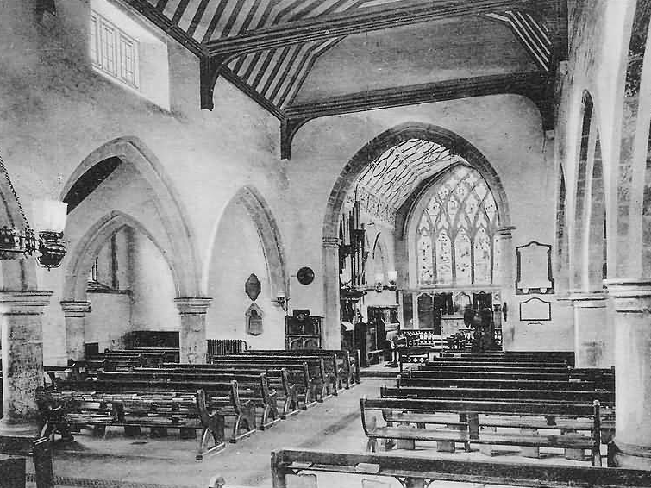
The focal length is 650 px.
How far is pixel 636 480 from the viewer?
3.49 meters

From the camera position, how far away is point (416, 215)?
2443 centimetres

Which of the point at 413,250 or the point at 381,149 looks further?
the point at 413,250

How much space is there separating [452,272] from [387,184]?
14.4 feet

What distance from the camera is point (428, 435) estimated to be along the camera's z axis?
20.6 ft

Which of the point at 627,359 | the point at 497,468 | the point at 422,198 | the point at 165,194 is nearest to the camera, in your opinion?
the point at 497,468

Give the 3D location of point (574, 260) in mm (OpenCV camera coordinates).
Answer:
(3928, 265, 10472)

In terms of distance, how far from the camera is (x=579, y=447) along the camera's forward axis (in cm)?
576

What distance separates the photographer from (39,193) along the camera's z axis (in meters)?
7.94

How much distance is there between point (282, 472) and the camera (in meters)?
4.16

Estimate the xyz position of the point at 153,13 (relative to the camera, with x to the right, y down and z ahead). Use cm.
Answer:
(-276, -372, 1042)

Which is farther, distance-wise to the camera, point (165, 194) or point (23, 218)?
point (165, 194)

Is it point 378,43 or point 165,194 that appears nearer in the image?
point 165,194

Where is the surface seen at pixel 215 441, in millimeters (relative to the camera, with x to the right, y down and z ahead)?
(-1248, 2252, 7413)

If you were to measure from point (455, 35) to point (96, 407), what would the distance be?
36.0 feet

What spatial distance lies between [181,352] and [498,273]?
45.1 ft

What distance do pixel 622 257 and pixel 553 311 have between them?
8.74 metres

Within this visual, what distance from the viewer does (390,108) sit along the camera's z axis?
15.6 meters

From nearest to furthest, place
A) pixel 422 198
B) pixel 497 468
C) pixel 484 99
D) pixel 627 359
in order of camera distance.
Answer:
pixel 497 468 < pixel 627 359 < pixel 484 99 < pixel 422 198

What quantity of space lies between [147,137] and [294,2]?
410 centimetres

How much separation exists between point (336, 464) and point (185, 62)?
9257mm

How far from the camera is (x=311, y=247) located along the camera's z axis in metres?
16.2

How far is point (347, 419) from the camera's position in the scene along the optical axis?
31.1ft
